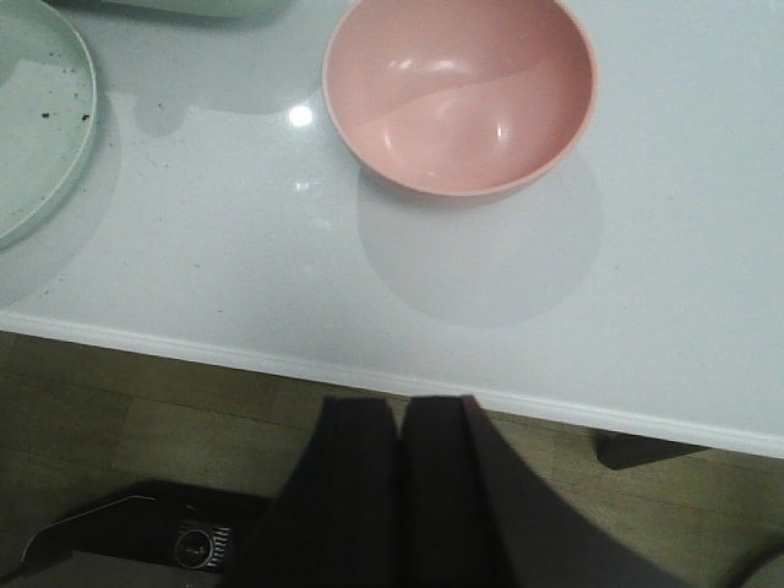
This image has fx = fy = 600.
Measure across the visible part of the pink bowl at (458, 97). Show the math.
True span ≈ 13.1 cm
Edge pixels: (326, 98), (594, 98)
Apparent span = 594 − 326 = 268 px
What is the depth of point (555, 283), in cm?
32.9
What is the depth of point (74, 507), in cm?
104.2
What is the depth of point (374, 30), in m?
0.327
